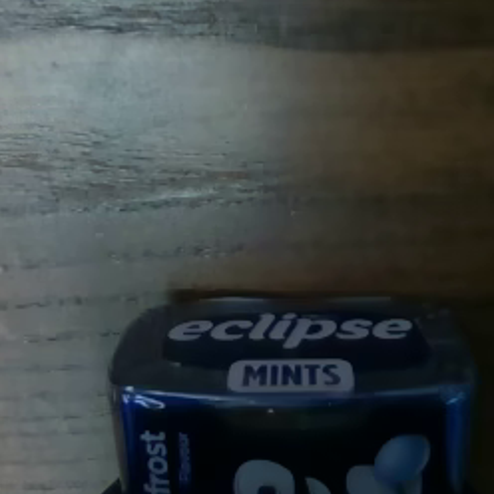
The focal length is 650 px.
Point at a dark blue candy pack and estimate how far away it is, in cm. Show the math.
Position in the image: (291, 401)
Edge pixels: (122, 461), (465, 461)
Size in pixels = 465 - 122 = 343 px
Actual size: about 3.5 cm
Depth = focal length * actual size / size in pixels = 650 * 3.5 / 343 = 6.6 cm
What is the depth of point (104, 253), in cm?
8.7
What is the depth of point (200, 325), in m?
0.08
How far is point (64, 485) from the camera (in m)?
0.10
